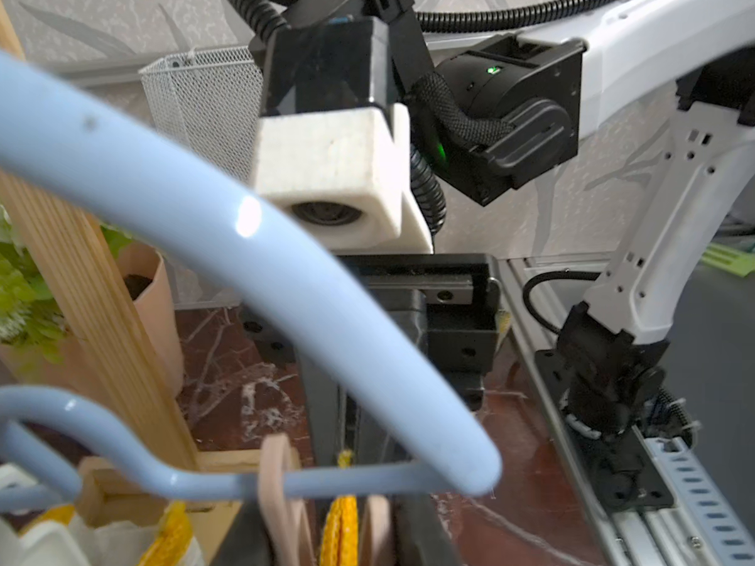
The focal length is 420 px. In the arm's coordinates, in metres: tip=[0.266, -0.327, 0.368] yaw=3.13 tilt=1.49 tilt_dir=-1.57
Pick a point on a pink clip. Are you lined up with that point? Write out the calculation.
Pink clip: at (292, 508)
Going straight down, the gripper lands: below the picture
Offset right in the picture ≈ -0.006 m
Offset up in the picture ≈ -0.013 m (measured in the arm's xy plane; from this camera angle, the point appears above the landing spot)
Picture right, in the arm's axes = (cos(yaw), sin(yaw)) = (cos(3.13), sin(3.13)) = (-1.000, 0.012)
Picture up, in the arm's axes = (-sin(yaw), cos(yaw)) = (-0.012, -1.000)
Move = offset right · picture right + offset up · picture up = -0.006 · (-1.000, 0.012) + (-0.013) · (-0.012, -1.000) = (0.006, 0.013) m
Target = tip + move = (0.266, -0.327) + (0.006, 0.013) = (0.272, -0.314) m
Distance to move = √(0.006² + 0.013²) = 0.014 m
Lined up (within 0.02 m)? 0.014 < 0.02, so yes
